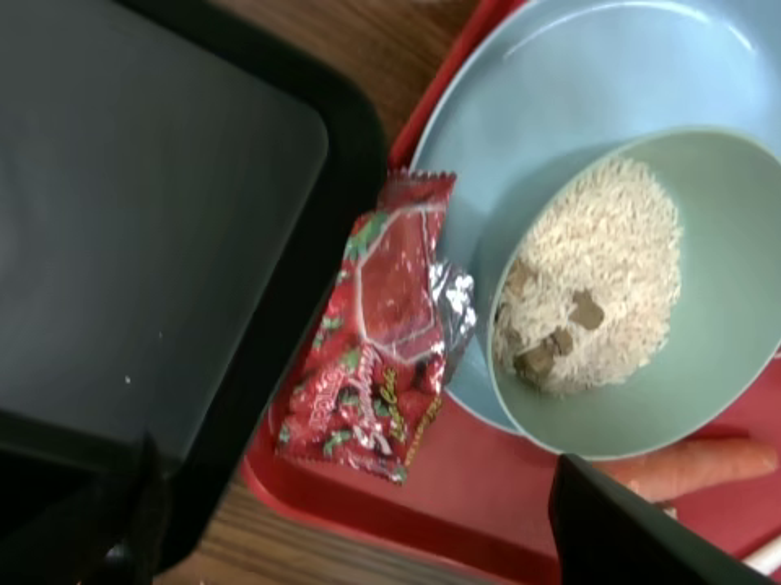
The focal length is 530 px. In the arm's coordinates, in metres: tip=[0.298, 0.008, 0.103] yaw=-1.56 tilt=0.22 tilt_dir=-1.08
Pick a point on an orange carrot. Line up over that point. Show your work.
Orange carrot: at (700, 463)
Spot straight below the gripper: (307, 316)
Error right in the picture ≈ 0.184 m
Error up in the picture ≈ -0.095 m
Picture right, in the arm's axes = (cos(yaw), sin(yaw)) = (cos(-1.56), sin(-1.56)) = (0.011, -1.000)
Picture up, in the arm's axes = (-sin(yaw), cos(yaw)) = (1.000, 0.011)
Move = error right · picture right + error up · picture up = 0.184 · (0.011, -1.000) + (-0.095) · (1.000, 0.011) = (-0.093, -0.185) m
Target = tip + move = (0.298, 0.008) + (-0.093, -0.185) = (0.205, -0.177) m
Distance to move = √((-0.093)² + (-0.185)²) = 0.207 m
Already lined up (within 0.02 m)? 0.207 ≥ 0.02, so no
